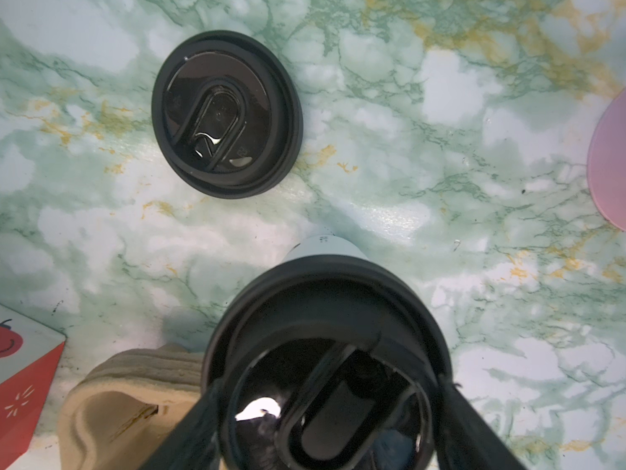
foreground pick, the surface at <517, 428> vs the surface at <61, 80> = surface at <61, 80>
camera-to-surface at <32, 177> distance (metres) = 0.191
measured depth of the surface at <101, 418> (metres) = 0.157
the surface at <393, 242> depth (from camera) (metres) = 0.202
